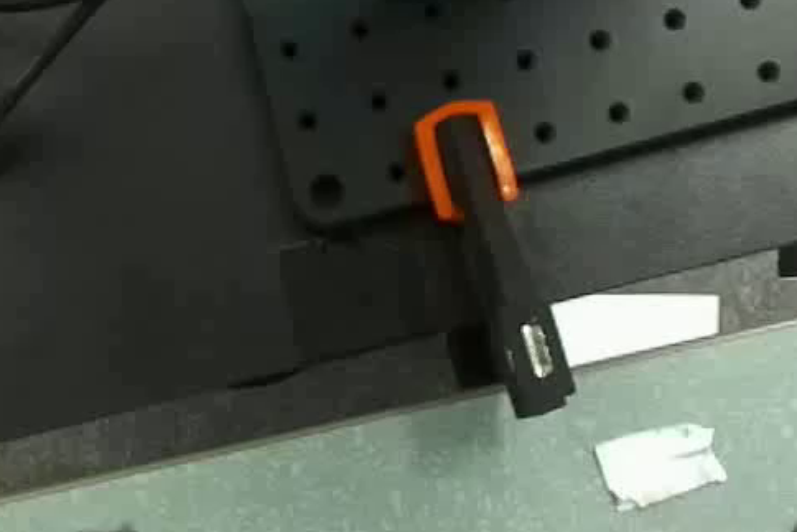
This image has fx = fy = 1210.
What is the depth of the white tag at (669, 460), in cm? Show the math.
Physical span ≈ 4.2 cm
Edge pixels: (604, 480), (714, 447)
Span in the image = sqrt((714 - 604)^2 + (480 - 447)^2) = 115 px
Distance = focal length * physical span / span in the image = 1210 * 4.2 / 115 = 44.2 cm
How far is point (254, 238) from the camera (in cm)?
47.4
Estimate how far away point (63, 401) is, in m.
0.490
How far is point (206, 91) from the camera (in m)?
0.473
